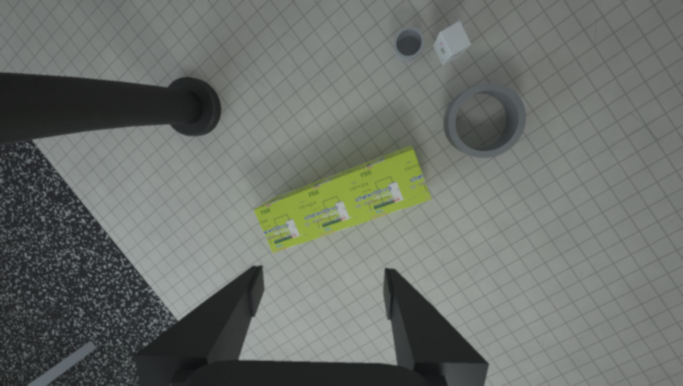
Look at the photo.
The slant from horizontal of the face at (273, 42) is 0 deg.
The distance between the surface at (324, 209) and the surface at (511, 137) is 258 mm.
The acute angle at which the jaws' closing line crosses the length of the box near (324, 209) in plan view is 23 deg.
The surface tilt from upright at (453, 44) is 90 deg.
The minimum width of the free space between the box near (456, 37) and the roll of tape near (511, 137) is 44 mm.
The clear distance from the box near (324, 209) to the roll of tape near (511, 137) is 50 mm.
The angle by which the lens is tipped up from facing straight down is 15 deg.
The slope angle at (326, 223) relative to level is 0 deg.
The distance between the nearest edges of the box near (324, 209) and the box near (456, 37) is 116 mm.
